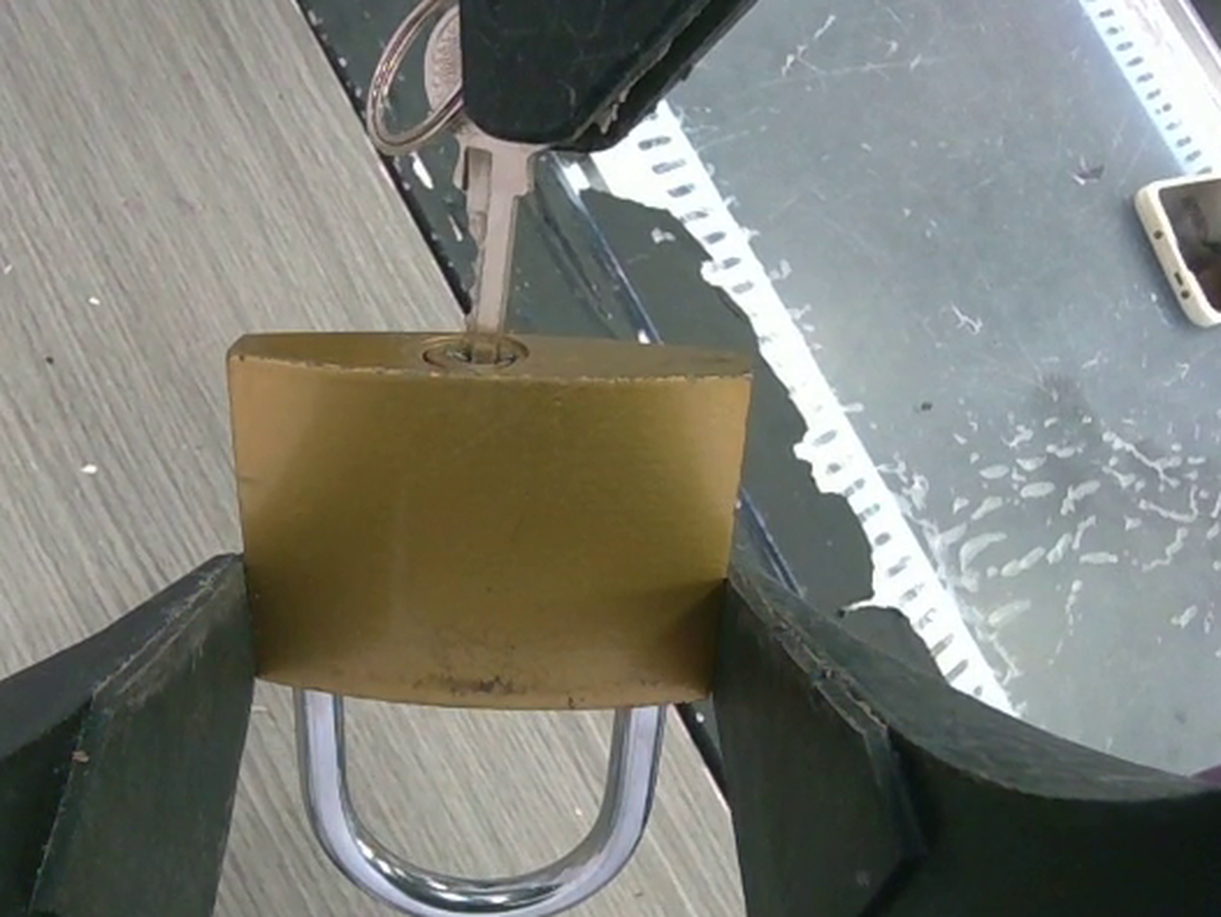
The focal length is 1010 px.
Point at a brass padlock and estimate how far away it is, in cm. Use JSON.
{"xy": [486, 504], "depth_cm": 12.7}
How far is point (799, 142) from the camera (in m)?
0.42
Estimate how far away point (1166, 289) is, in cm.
51.1
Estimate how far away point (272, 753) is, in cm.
26.4
